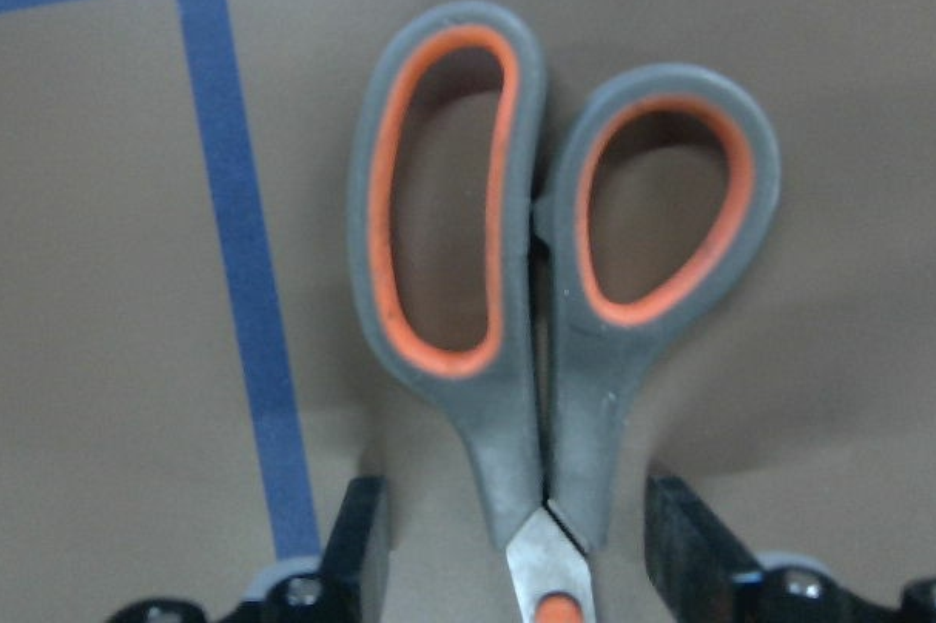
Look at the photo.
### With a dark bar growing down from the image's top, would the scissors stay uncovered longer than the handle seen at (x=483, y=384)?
yes

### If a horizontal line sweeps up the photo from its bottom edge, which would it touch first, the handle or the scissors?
the scissors

